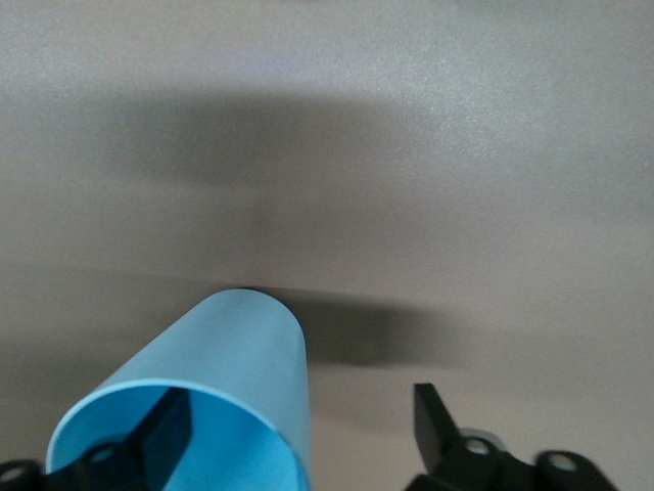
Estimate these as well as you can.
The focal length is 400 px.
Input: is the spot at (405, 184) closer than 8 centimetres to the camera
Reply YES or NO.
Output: NO.
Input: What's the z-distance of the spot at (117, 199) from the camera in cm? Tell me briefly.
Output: Estimated at 17.1 centimetres.
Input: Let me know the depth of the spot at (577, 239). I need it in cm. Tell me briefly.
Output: Roughly 16.8 centimetres.
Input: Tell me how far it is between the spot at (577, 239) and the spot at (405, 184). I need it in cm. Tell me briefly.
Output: Looks like 7.8 centimetres.
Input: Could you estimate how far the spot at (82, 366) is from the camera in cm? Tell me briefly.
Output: 20.0 centimetres or so.
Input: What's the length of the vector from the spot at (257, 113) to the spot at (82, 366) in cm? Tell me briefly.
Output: It's about 15.6 centimetres.
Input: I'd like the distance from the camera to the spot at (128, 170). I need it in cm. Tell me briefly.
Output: The spot at (128, 170) sits about 16.7 centimetres away.
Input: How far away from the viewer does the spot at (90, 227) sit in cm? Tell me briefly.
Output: About 17.6 centimetres.
